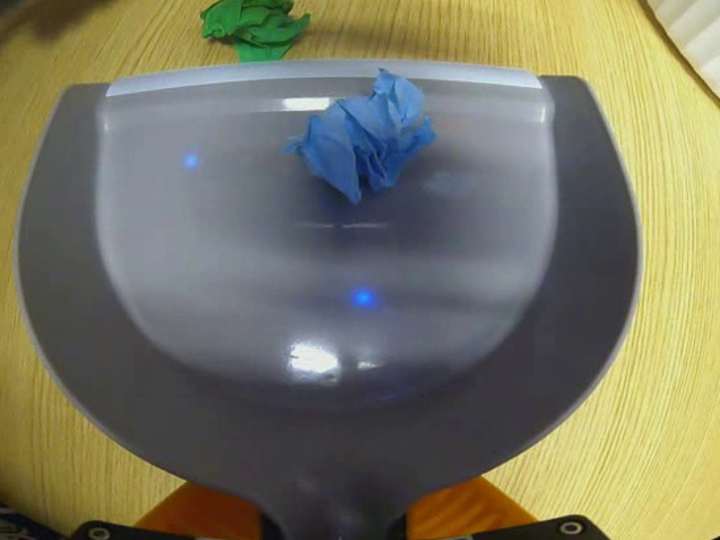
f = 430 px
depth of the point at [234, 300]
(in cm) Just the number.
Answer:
16.1
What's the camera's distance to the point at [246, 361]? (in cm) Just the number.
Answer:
15.5
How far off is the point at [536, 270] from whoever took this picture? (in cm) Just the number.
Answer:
16.6
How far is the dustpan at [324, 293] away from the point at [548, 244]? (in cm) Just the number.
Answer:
9.4
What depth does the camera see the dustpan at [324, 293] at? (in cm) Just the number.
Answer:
16.6
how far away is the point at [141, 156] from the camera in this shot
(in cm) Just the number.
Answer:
16.3
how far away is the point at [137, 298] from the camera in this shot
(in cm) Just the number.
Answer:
15.4
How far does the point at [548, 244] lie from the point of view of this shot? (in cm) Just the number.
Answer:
16.7
